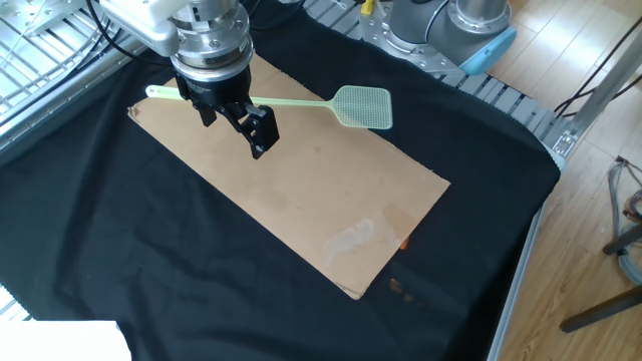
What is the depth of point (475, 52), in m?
0.860
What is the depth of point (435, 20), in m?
0.897
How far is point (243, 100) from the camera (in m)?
0.547
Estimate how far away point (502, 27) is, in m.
0.825
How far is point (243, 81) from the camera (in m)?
0.528
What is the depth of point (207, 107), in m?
0.635
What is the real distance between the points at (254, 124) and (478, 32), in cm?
49.7
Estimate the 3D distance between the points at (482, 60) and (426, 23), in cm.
13.6
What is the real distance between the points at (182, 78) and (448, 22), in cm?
52.5
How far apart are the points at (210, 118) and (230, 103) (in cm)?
11.2
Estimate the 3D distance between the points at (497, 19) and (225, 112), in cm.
53.0
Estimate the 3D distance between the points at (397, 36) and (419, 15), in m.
0.089
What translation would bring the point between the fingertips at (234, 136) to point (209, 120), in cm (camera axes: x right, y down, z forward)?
-3.6, -2.3, 0.5
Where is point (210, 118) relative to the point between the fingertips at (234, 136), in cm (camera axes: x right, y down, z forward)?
-3.5, -2.6, 0.5
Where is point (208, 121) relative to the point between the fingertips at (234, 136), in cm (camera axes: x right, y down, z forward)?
-3.8, -2.2, 0.4
